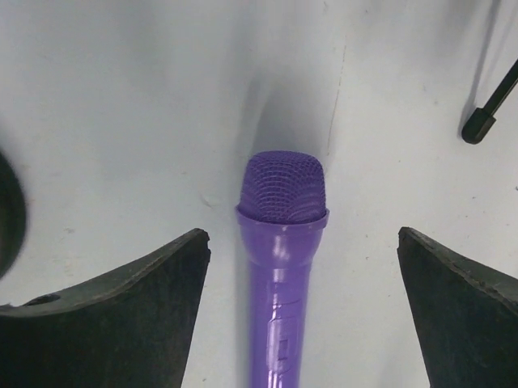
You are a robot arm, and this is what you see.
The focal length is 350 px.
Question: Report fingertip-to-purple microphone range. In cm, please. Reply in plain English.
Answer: Close to 2.1 centimeters.

